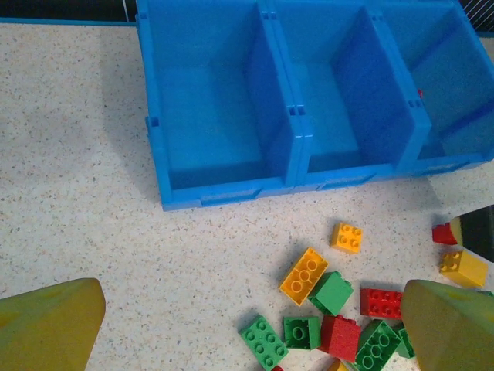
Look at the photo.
the smooth blue three-bin tray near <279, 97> lateral side vs the fingertips: right
fingers to the green brick near <259, 336> forward along the tool axis: 14.8 centimetres
lateral correction for the red brick near <340, 332>: right
gripper approach distance the smooth blue three-bin tray: 28.3 centimetres
the green brick near <259, 336> left/right from fingers: right: 1.0 centimetres
the red brick near <340, 332> along-axis distance ahead of gripper: 15.5 centimetres
